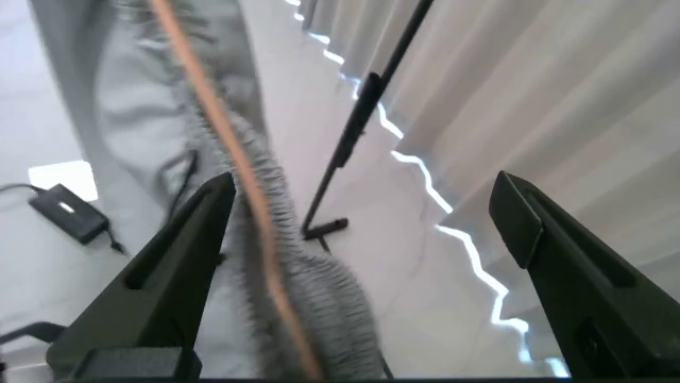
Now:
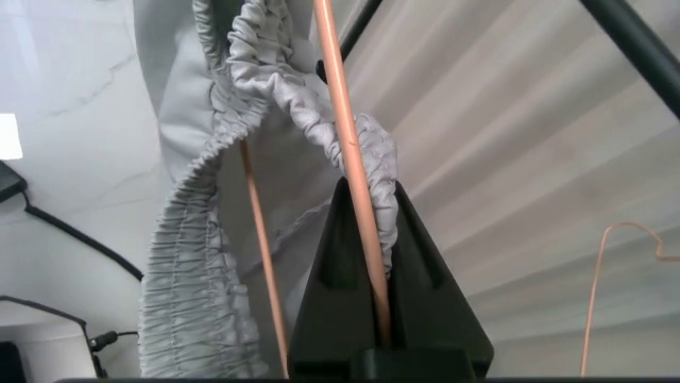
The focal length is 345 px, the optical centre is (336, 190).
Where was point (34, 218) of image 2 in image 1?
[118, 253]
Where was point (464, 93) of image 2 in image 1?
[517, 84]
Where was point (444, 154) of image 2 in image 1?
[501, 150]
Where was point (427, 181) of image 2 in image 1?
[486, 180]
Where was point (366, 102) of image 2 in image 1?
[411, 107]
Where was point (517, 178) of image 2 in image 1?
[589, 166]
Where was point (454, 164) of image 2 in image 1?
[513, 159]
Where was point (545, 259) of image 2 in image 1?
[634, 251]
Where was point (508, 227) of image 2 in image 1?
[584, 220]
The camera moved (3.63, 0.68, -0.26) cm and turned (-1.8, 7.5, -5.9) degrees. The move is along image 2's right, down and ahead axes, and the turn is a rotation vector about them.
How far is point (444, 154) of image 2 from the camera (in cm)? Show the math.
Match in image 1: (501, 150)
Lens distortion: small
With the camera's turn undone = (501, 150) rotated by (1.8, -7.5, 5.9) degrees = (453, 155)
Disparity in x = 453 - 444 = 9 px, too small to triangulate
Depth by eye ≈ 130.2 cm
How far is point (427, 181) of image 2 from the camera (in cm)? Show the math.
Match in image 1: (486, 180)
Lens distortion: small
With the camera's turn undone = (486, 180) rotated by (1.8, -7.5, 5.9) degrees = (436, 182)
Disparity in x = 436 - 427 = 9 px, too small to triangulate
Depth by eye ≈ 138.2 cm
